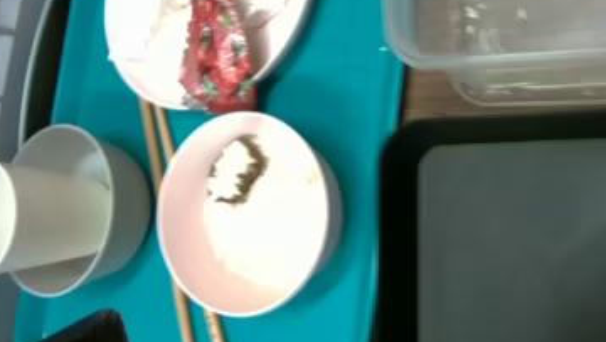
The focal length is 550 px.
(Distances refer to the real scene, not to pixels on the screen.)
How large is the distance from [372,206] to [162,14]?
23.3cm

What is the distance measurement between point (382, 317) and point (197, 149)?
15.8 cm

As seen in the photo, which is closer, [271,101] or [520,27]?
[520,27]

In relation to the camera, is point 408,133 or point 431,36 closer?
point 408,133

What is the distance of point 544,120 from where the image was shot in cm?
28.7

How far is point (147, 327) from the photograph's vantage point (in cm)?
42.5

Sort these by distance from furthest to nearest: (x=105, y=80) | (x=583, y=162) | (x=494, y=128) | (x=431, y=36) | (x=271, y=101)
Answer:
1. (x=105, y=80)
2. (x=271, y=101)
3. (x=431, y=36)
4. (x=494, y=128)
5. (x=583, y=162)

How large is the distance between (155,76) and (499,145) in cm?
26.1

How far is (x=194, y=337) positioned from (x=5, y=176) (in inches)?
6.33

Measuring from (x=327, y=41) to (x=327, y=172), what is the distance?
100 millimetres

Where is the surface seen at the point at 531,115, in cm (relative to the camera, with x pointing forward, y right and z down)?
(29.0, 12.8, -3.1)

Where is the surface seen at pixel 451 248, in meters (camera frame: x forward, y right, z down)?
(0.313, 0.087, 0.045)

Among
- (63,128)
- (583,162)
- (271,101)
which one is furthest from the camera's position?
(63,128)

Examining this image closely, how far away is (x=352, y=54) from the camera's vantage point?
0.36 meters

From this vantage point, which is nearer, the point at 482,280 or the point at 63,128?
the point at 482,280

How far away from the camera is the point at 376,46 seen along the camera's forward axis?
0.35 m

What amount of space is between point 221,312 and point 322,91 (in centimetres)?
15.2

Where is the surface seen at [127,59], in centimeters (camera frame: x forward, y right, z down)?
(43.7, -13.2, -8.5)

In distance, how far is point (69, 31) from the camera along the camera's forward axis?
1.584ft

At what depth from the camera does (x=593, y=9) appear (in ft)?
0.90

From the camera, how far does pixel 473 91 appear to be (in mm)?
307

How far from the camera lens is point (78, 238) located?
406mm

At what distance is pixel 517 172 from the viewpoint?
296 mm
